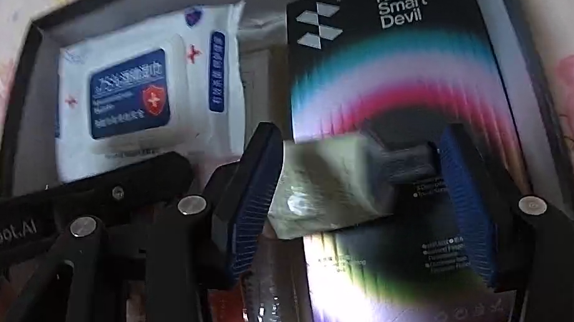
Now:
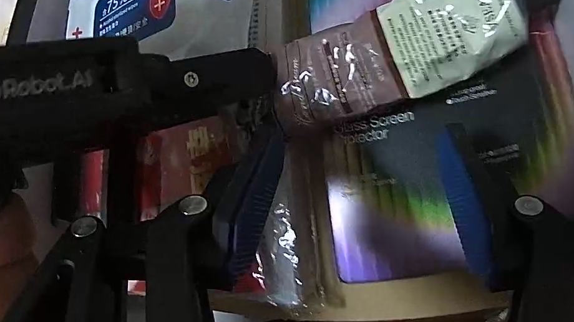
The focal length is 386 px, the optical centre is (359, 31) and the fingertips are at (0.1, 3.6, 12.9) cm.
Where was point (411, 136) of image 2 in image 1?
[379, 226]
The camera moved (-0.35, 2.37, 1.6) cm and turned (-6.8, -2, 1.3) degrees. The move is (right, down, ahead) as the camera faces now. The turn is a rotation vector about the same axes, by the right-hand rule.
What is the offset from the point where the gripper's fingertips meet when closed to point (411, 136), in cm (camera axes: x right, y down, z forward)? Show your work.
Match in image 1: (379, 226)
Lens distortion: too large to triangulate
Depth ≈ 14.2 cm
Right of the camera ≈ 2.0 cm
Down from the camera ≈ 4.0 cm
From the fingertips = (right, down, depth) − fingertips = (2.0, 4.0, 14.2) − (0.1, 3.6, 12.9) = (1.9, 0.4, 1.3) cm
Is that point where the fingertips would close? maybe
